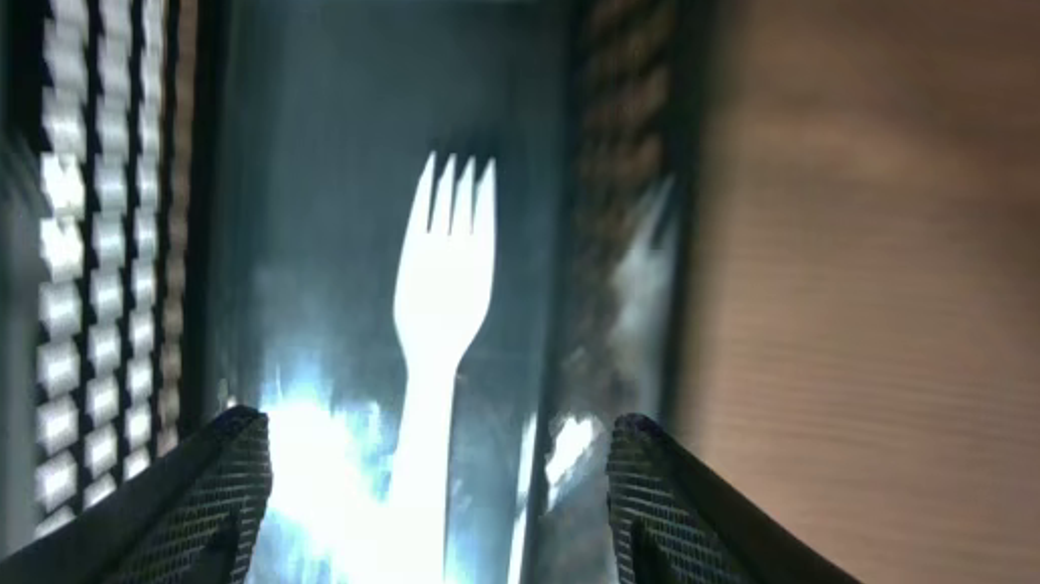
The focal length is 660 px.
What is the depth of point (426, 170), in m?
0.196
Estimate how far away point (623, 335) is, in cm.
19.8
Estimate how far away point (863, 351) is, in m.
0.194
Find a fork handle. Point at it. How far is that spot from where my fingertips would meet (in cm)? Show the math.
Where the fingertips would meet: at (434, 462), depth ≈ 9.5 cm
Fork handle: at (422, 464), depth ≈ 20.4 cm
Forward = object depth − fingertip depth = 20.4 − 9.5 = 10.9 cm
Right of the fingertips ≈ -0.4 cm
Down from the fingertips ≈ 4.1 cm
Distance = √(forward² + right² + down²) = √(10.9² + (-0.4)² + 4.1²) = 11.7 cm
